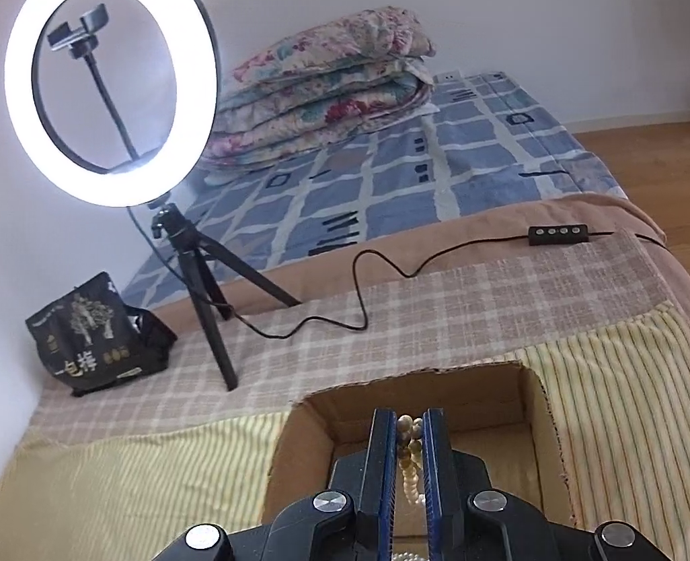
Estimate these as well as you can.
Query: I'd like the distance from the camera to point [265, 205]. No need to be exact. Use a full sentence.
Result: Relative to the camera, point [265, 205] sits at a depth of 0.87 m.
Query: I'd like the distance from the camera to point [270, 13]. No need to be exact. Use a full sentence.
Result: Relative to the camera, point [270, 13] sits at a depth of 1.27 m.
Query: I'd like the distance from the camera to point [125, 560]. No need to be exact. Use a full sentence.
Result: Relative to the camera, point [125, 560] sits at a depth of 0.29 m.
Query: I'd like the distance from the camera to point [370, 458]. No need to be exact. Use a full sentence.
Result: Relative to the camera, point [370, 458] sits at a depth of 0.09 m.
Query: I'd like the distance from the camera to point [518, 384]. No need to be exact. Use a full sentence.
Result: Relative to the camera, point [518, 384] sits at a depth of 0.24 m.
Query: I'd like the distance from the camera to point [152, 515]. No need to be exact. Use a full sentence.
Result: Relative to the camera, point [152, 515] sits at a depth of 0.32 m.
